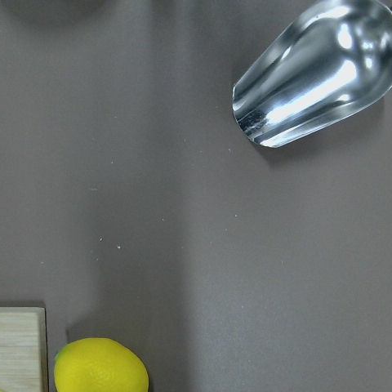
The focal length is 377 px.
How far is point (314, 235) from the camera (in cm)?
35.5
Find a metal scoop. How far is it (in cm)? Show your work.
Position in the image: (319, 68)
Opposite edges: (299, 16), (371, 104)
Size in the image = sqrt((371 - 299)^2 + (104 - 16)^2) = 114 px
Physical size ≈ 9.7 cm
Distance from the camera = focal length * physical size / size in the image = 377 * 9.7 / 114 = 32.1 cm
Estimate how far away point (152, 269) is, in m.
0.37
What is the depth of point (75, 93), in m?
0.38
